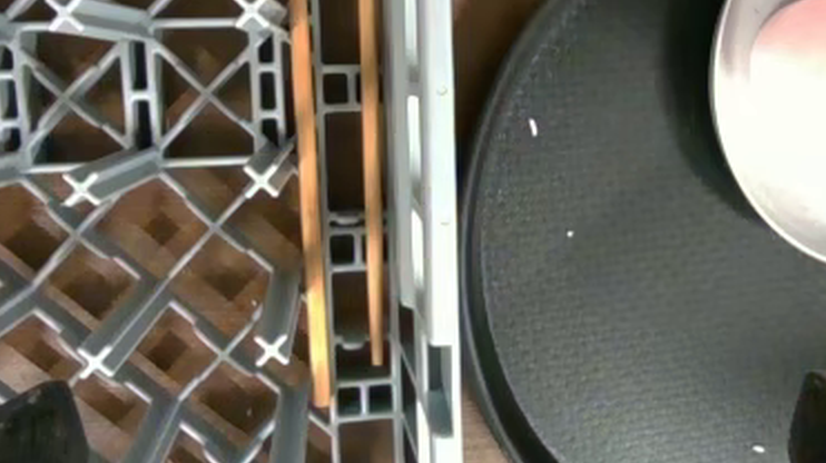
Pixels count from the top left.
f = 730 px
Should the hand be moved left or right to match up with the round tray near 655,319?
Right
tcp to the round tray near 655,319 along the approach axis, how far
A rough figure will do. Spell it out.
Twenty centimetres
